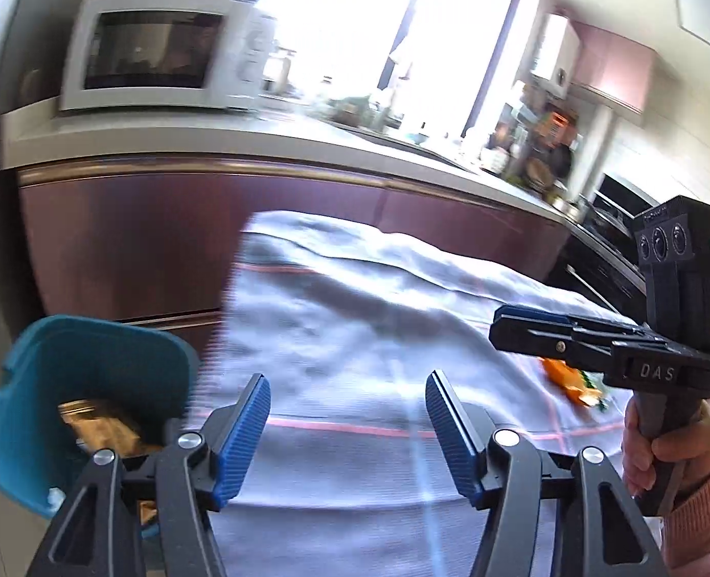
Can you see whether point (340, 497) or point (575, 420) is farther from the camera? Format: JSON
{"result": "point (575, 420)"}
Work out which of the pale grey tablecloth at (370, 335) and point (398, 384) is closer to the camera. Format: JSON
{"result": "point (398, 384)"}
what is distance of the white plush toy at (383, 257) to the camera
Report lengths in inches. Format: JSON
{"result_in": null}
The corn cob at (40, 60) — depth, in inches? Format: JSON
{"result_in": null}
